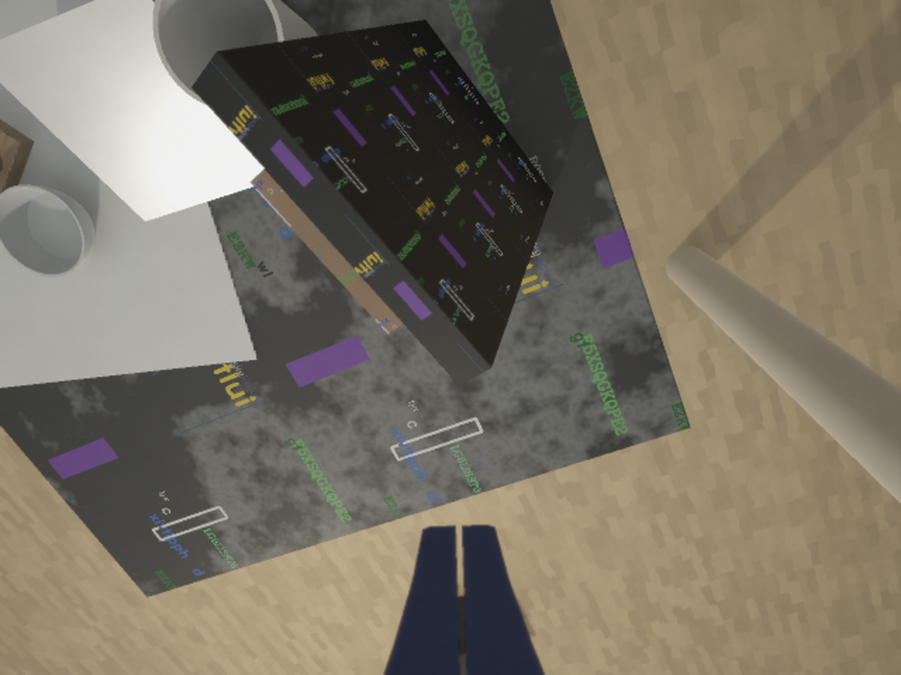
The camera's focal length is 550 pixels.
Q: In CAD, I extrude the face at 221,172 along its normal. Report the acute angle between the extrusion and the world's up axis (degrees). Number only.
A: 33
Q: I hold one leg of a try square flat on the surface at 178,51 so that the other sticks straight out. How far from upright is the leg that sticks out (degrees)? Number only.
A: 84
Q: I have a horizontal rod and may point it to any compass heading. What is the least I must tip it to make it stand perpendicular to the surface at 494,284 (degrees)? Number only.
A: 14
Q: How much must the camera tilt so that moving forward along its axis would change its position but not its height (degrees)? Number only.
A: 67
